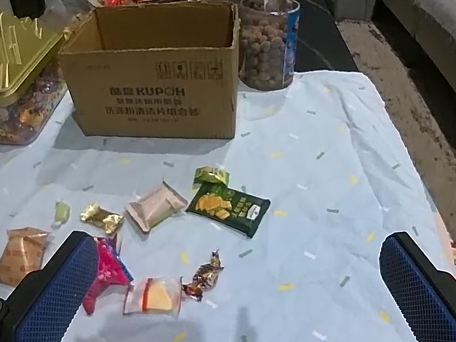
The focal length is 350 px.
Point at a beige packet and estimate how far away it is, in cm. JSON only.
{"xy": [157, 205], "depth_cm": 37.9}
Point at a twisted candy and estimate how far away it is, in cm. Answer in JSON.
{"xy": [204, 275], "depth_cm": 32.8}
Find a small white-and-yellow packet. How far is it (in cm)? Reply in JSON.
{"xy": [154, 295], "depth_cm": 31.1}
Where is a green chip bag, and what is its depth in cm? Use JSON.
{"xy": [229, 207], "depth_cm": 39.2}
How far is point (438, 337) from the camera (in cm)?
6.6
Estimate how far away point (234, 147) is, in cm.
48.2
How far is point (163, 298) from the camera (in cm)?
31.1
